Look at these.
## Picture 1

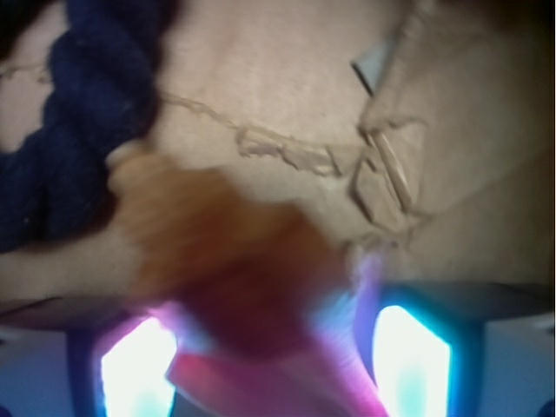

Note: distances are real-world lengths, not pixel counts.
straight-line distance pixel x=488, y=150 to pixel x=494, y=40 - 2.7cm.
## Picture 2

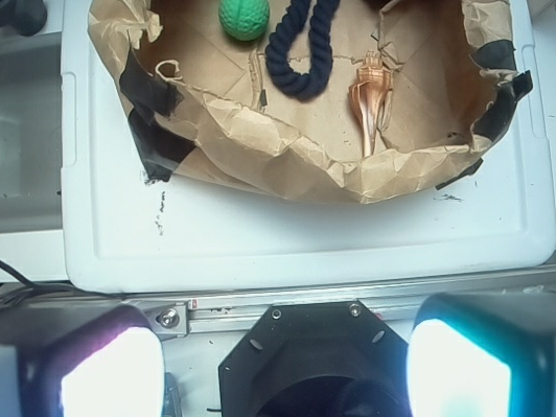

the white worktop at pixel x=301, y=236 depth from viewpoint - 28.9cm.
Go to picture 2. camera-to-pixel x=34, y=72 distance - 29.2cm.
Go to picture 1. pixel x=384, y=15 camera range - 6.3cm.
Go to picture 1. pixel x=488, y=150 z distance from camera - 6.4cm.
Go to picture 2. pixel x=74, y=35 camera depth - 29.1cm.
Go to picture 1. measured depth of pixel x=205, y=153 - 6.2cm.
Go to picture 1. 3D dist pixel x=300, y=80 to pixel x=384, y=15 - 2.6cm.
